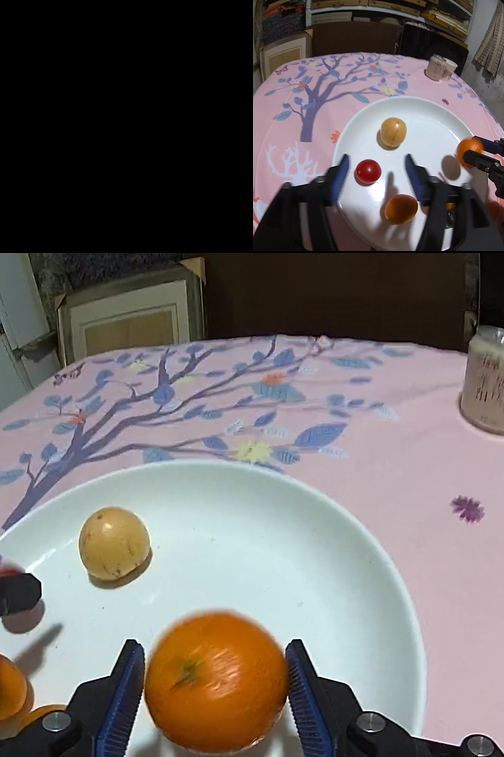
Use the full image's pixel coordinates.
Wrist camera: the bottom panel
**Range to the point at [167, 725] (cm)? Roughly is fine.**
8 centimetres.

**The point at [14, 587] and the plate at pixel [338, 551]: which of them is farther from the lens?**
The plate at pixel [338, 551].

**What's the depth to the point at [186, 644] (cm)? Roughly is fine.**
9 centimetres.

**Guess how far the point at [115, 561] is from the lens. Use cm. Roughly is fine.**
20 centimetres.

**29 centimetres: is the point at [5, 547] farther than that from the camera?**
No.

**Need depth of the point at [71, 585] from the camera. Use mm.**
212 millimetres.

